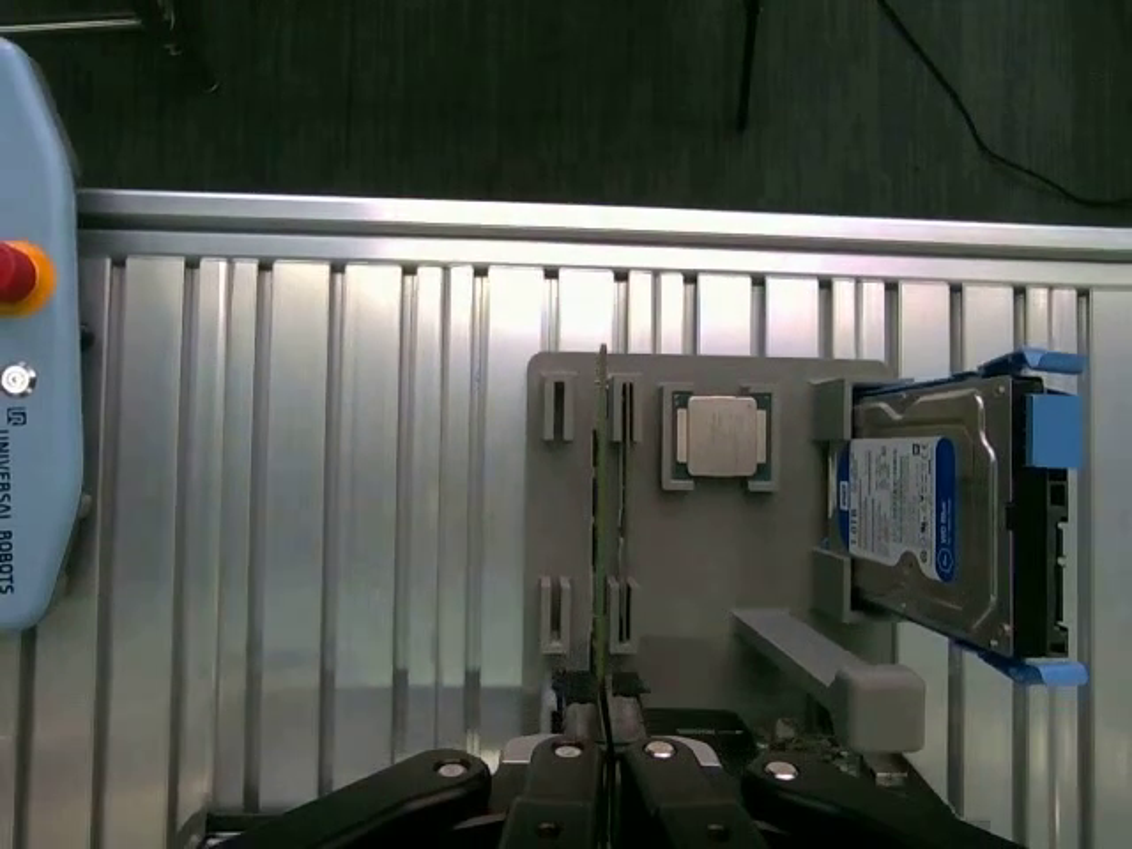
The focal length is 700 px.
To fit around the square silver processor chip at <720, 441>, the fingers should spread 5 cm.
